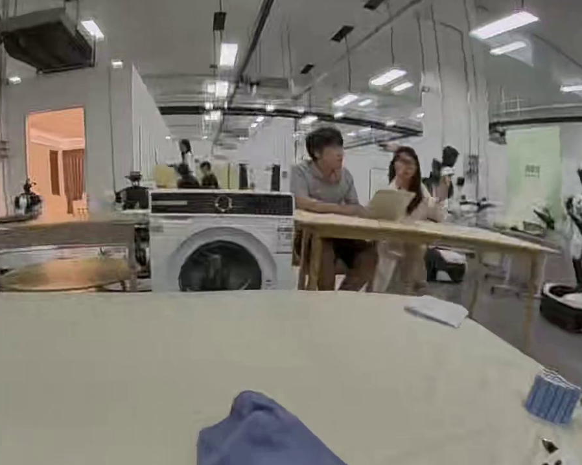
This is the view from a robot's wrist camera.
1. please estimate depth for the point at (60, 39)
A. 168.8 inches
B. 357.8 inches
A
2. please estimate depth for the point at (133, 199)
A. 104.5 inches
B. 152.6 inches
A
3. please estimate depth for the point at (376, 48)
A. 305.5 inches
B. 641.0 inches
A
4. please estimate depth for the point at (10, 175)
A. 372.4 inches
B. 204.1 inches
B
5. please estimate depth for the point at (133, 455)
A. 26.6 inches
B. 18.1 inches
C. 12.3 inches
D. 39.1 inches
C
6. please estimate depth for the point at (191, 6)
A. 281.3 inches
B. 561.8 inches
A
